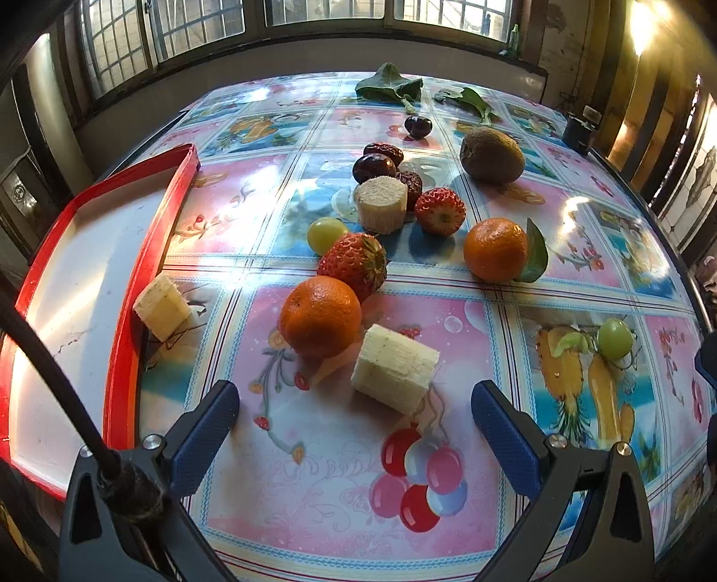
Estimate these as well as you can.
The orange at column 320, row 316 has a depth from the camera of 10.0cm.
The distance from the camera to the spot at column 252, row 442 comes out to 9.7cm.
For the spot at column 420, row 332 versus the spot at column 438, row 267, closer to the camera is the spot at column 420, row 332.
From the lens, the spot at column 276, row 301 is about 13.5cm away.
When the spot at column 304, row 404 and the spot at column 216, row 299 are compared by distance to the camera, the closer is the spot at column 304, row 404.
